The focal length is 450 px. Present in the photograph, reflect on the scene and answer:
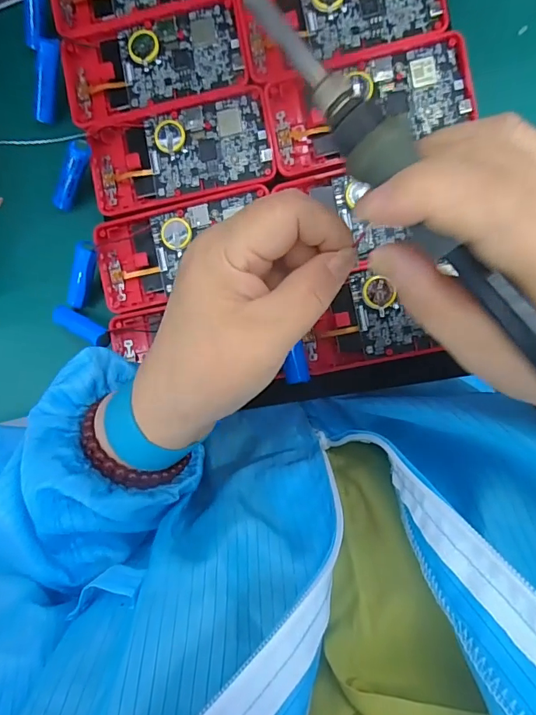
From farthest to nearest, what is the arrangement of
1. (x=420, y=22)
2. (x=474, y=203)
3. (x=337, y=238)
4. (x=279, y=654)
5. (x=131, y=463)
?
1. (x=420, y=22)
2. (x=131, y=463)
3. (x=337, y=238)
4. (x=279, y=654)
5. (x=474, y=203)

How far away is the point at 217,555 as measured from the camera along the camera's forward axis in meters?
0.205

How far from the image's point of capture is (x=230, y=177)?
300mm

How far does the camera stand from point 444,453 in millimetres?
258

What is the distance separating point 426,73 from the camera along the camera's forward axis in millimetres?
283

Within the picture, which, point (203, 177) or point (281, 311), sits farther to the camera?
point (203, 177)

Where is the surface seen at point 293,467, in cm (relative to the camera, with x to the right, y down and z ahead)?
(1.4, 6.3, 26.2)

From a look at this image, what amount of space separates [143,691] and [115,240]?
0.256 m

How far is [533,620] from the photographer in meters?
0.152

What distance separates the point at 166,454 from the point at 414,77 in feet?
0.888

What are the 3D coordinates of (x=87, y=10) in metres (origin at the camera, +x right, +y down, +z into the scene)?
(-0.126, -0.240, 0.310)

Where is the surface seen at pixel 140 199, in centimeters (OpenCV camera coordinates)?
(-8.8, -10.8, 30.9)

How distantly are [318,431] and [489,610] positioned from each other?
0.498 feet

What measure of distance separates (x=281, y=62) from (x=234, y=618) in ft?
1.049

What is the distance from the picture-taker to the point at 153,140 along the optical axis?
0.301 meters

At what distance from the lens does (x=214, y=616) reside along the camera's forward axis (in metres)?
0.189

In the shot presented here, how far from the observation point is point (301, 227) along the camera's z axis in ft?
0.592

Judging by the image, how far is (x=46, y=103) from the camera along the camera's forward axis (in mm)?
313

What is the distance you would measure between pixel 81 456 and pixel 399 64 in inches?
11.58

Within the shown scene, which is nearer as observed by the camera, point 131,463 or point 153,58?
point 131,463

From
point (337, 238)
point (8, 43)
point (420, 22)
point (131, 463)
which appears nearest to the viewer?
point (337, 238)

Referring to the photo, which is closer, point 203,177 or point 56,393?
point 56,393

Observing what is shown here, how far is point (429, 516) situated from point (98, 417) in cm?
15.6
